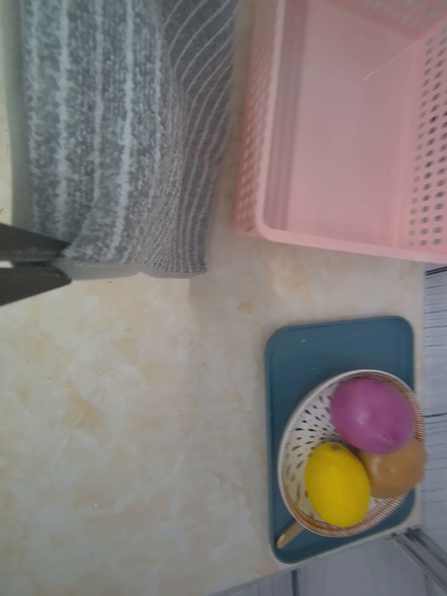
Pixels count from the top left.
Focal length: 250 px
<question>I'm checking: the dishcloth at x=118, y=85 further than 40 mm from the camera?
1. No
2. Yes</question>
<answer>2</answer>
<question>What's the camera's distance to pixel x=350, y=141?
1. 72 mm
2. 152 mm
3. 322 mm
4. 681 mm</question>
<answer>3</answer>
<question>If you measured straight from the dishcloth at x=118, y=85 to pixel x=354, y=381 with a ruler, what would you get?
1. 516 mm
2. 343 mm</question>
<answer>2</answer>
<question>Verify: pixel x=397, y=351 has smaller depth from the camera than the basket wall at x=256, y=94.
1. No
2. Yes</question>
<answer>1</answer>
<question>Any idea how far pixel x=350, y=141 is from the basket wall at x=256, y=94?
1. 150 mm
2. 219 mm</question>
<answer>1</answer>
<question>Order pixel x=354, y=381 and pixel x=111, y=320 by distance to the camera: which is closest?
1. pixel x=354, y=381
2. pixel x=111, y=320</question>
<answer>2</answer>
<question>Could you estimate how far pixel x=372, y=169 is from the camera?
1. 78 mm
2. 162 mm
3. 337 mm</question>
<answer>3</answer>
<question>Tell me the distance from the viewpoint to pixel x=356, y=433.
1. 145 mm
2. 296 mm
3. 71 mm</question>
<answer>2</answer>
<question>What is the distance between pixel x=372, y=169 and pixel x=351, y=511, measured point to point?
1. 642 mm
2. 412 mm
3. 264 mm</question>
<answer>2</answer>
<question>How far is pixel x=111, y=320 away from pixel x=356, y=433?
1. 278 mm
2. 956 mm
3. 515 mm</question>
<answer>1</answer>
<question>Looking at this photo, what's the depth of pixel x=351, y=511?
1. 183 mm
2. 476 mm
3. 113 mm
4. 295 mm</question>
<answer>4</answer>
